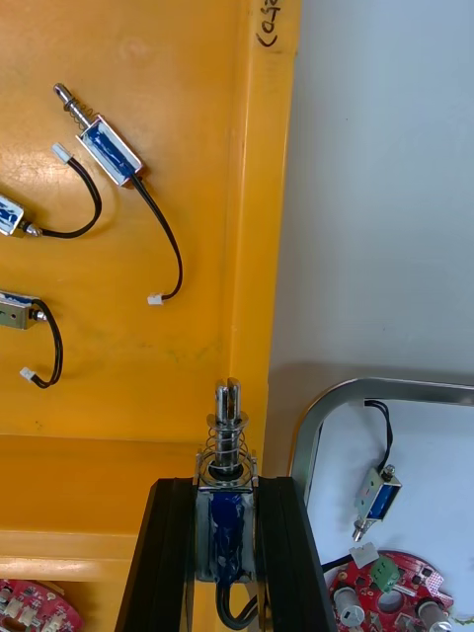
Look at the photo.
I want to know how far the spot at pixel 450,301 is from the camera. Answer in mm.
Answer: I'd say 219 mm.
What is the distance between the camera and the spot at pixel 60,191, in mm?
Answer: Close to 198 mm.
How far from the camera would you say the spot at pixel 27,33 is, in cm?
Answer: The camera is 18.0 cm from the spot at pixel 27,33.
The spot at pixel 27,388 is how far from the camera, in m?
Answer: Roughly 0.229 m.
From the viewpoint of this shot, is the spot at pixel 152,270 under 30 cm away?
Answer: Yes
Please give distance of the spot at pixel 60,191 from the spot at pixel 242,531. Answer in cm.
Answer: approx 17.9 cm
